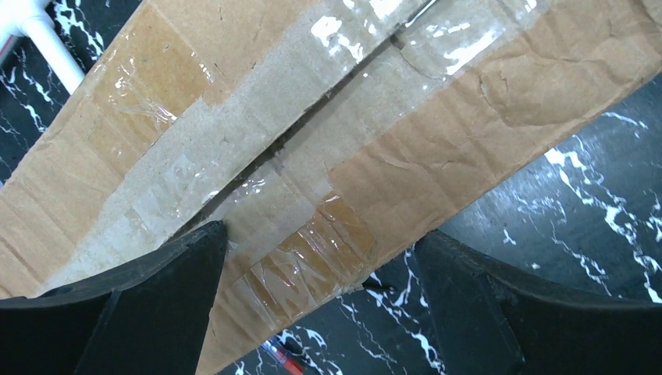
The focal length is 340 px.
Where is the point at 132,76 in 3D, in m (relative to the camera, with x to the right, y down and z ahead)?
(-0.072, -0.043, 0.125)

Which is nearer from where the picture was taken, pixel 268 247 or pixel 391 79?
pixel 391 79

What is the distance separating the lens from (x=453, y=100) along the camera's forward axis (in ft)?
0.342

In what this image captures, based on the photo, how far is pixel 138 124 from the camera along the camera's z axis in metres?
0.130

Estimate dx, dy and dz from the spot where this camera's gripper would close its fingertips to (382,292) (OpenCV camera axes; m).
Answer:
(0.061, 0.086, 0.196)

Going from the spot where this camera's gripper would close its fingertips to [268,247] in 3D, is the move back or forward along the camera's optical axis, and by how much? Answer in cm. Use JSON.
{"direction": "back", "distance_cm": 1.9}

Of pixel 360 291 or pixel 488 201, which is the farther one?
pixel 360 291

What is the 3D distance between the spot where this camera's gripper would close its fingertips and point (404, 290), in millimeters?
222

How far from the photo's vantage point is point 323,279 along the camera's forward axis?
12.8cm

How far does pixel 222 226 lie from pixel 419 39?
3.93 inches

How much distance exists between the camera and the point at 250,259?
0.134m

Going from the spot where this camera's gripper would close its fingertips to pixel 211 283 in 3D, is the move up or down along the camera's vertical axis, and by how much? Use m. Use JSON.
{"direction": "down", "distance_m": 0.018}

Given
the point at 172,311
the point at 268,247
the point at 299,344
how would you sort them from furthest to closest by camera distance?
the point at 299,344
the point at 268,247
the point at 172,311

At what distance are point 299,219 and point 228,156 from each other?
1.37 inches

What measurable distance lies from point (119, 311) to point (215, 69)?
8.2cm

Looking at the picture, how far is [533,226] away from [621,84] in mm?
232

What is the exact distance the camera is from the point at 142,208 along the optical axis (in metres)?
0.140

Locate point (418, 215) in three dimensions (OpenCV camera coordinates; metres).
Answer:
(0.032, 0.008, 0.116)

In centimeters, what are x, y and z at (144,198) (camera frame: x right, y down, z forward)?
(-7.4, 0.3, 13.8)

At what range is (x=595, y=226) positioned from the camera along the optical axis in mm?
285

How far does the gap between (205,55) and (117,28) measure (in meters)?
0.354

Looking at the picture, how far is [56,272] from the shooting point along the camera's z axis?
0.159 meters

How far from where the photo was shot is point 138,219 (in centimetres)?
14.2

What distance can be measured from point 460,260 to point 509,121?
4.5 cm

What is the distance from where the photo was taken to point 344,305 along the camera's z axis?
1.176 ft

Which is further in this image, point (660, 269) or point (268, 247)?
point (660, 269)

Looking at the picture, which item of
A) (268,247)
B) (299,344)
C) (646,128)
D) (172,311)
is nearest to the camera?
(172,311)
